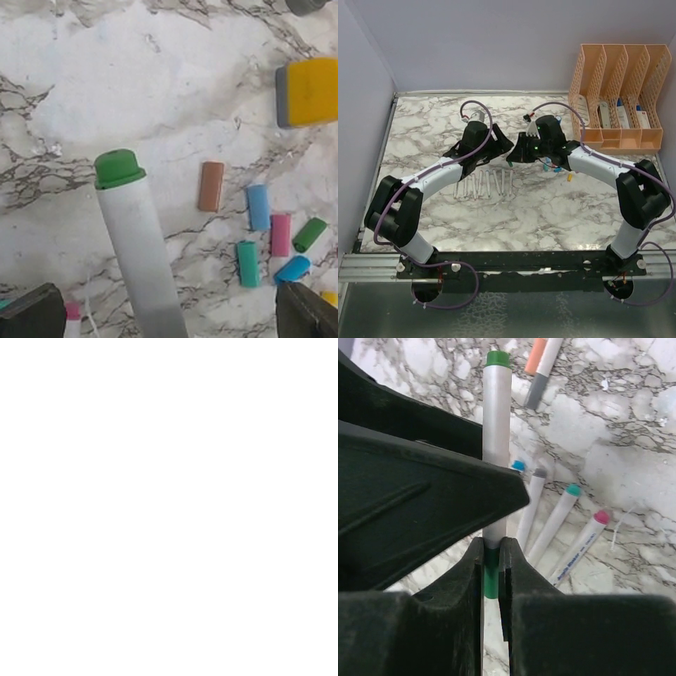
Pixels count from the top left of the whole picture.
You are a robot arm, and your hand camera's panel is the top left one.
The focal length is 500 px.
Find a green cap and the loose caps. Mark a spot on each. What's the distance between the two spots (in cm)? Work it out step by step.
Green cap: pixel (121, 168), depth ≈ 12.2 cm
Loose caps: pixel (280, 239), depth ≈ 35.4 cm
Offset in the image plane ≈ 8.2 cm
Depth offset = 35.4 - 12.2 = 23.2 cm
Total distance = √(offset in the image plane² + depth offset²) = √(8.2² + 23.2²) = 24.6 cm
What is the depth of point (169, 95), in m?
0.296
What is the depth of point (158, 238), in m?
0.131
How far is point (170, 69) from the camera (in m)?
0.296
